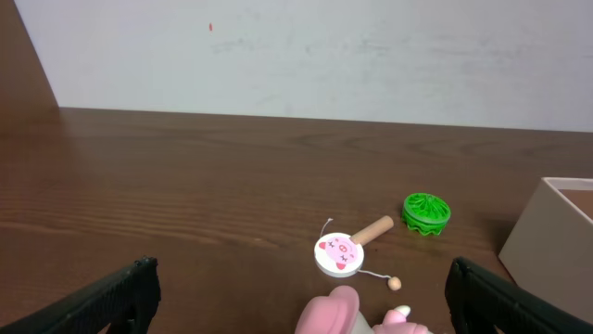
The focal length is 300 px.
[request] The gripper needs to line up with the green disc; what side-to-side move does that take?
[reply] right: 14.5 centimetres
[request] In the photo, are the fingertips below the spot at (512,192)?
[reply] yes
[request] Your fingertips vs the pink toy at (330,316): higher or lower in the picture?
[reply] higher
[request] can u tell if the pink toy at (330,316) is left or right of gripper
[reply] right
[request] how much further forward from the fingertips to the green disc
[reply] about 21.3 centimetres
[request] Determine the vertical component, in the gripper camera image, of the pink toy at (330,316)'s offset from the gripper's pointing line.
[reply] down: 10.6 centimetres
